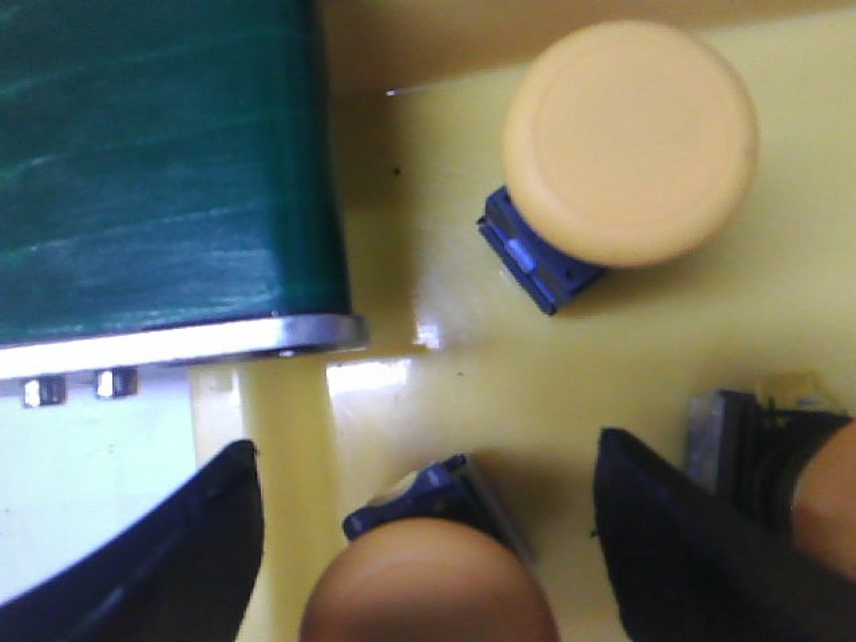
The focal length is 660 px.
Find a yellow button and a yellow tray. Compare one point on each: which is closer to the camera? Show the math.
Yellow button: at (631, 134), depth ≈ 9.9 cm
Yellow tray: at (464, 368), depth ≈ 17.4 cm
Comparison: 9.9 < 17.4
Closer to the camera: yellow button
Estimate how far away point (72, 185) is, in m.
0.114
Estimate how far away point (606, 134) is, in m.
0.100
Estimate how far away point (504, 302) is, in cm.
17.5
